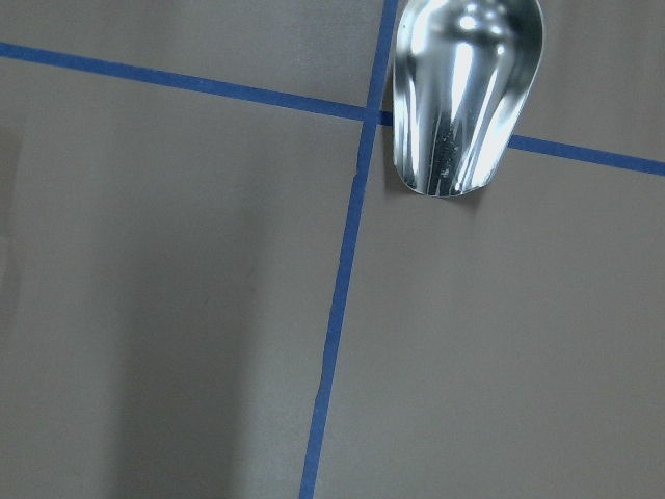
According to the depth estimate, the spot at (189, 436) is 13.4 inches from the camera.
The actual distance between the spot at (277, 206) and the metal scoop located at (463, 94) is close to 5.8 inches.
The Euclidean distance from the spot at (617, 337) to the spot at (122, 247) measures 14.4 inches.
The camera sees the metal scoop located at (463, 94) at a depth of 12.4 inches.
